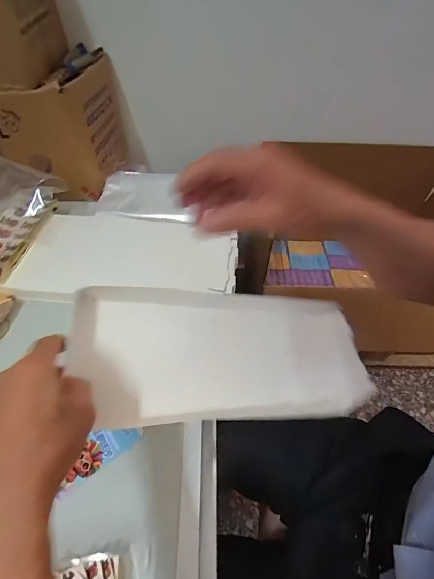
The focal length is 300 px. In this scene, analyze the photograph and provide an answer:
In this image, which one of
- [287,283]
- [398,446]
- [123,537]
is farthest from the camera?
[287,283]

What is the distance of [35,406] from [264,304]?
0.925 feet

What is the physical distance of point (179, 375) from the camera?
35.5 cm

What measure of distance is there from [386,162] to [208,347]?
973 millimetres

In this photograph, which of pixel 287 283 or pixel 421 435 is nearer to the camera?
pixel 421 435

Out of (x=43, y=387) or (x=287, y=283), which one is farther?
(x=287, y=283)

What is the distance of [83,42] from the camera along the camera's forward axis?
0.666m

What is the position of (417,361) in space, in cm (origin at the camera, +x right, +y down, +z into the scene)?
(83.7, 30.0, 124.6)

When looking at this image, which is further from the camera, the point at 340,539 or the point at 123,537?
the point at 340,539

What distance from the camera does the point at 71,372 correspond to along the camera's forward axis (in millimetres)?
291

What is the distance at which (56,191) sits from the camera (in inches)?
23.29

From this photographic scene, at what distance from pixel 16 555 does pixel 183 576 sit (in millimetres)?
256

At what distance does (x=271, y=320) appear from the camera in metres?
0.403

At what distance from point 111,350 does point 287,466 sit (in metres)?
0.361

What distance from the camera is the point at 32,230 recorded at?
0.574 m

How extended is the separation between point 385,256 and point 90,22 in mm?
752

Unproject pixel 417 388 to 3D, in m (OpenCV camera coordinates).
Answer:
(0.800, 0.393, 1.191)

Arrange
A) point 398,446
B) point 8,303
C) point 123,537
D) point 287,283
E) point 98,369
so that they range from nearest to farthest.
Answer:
point 98,369 < point 123,537 < point 398,446 < point 8,303 < point 287,283

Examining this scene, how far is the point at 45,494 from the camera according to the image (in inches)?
7.04

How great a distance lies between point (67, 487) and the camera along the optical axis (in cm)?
36.6

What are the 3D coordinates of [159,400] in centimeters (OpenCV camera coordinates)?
(-6.4, 12.3, 33.2)

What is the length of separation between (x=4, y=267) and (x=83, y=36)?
544 millimetres

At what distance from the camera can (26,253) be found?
1.733 ft
